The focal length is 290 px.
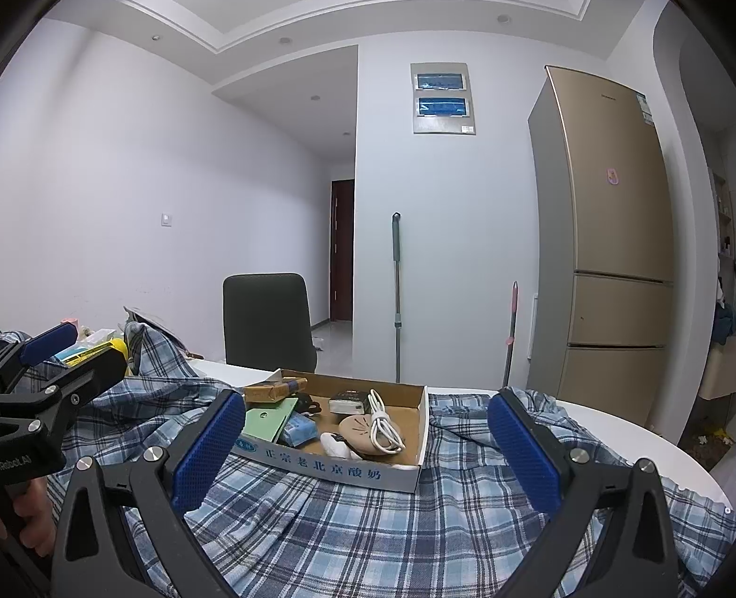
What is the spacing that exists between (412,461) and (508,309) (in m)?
1.223

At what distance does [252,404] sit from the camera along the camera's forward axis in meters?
0.356

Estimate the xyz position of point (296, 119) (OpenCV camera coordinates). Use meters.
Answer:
(-0.750, -1.913, 2.579)

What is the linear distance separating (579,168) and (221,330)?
2585 millimetres

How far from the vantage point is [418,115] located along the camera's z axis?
51.92 inches

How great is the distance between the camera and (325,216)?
4.185 metres

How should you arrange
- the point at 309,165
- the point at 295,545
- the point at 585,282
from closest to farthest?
the point at 295,545 → the point at 585,282 → the point at 309,165

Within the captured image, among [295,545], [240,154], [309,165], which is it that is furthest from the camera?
[309,165]

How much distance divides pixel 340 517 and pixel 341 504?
0.019 metres

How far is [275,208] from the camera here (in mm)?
2916

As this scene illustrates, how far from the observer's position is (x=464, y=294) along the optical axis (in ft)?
4.520

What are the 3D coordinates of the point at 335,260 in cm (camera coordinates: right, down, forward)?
(-48.9, -59.2, 436.6)

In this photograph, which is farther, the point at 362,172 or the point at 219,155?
the point at 219,155

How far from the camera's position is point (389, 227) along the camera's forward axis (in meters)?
1.446

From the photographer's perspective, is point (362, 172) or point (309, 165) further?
point (309, 165)

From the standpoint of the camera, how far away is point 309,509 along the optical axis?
0.214 meters

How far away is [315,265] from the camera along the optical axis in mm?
3975

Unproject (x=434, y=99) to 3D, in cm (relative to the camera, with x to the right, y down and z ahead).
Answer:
(36.2, -108.8, 127.5)

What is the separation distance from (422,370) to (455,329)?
0.914 feet

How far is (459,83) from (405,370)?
64.25 inches

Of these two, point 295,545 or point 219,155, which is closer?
point 295,545

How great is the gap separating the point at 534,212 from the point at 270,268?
2.519 metres

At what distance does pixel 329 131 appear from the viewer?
2976 millimetres
